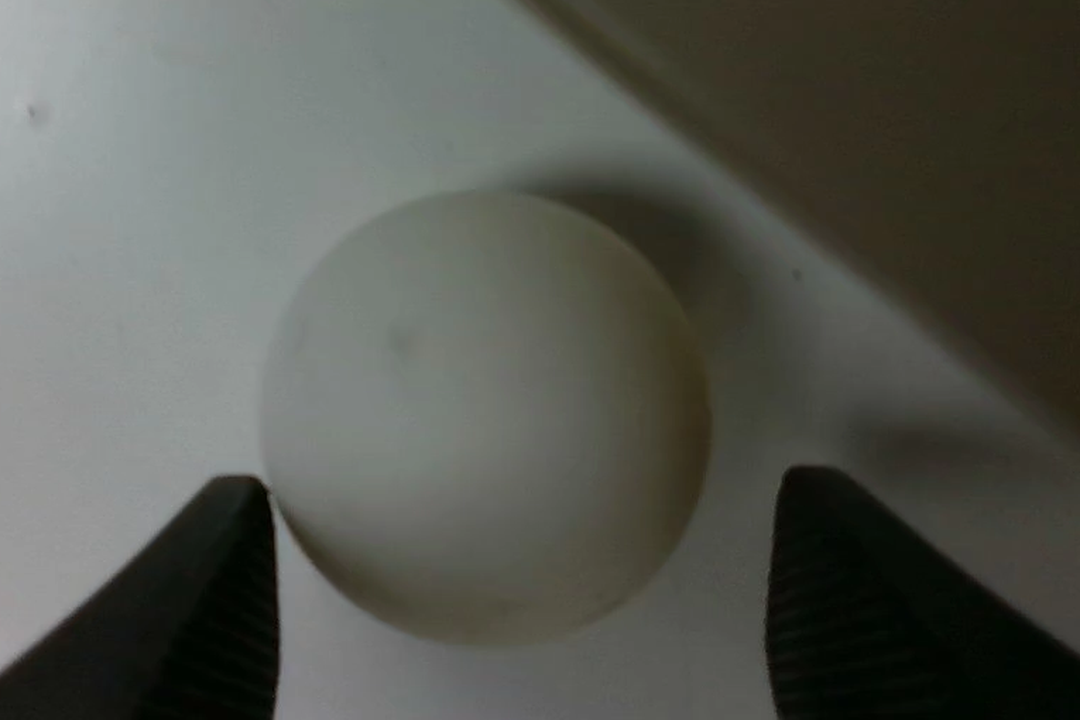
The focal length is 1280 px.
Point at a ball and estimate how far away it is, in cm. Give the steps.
Position in the image: (487, 400)
Edges: (485, 194), (485, 643)
Apparent span = 643 - 194 = 449 px
Actual span ≈ 3.8 cm
Depth = focal length * actual span / apparent span = 1280 * 3.8 / 449 = 10.8 cm
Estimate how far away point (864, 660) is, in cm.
9.3
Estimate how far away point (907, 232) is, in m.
0.129
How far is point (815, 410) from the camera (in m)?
0.131
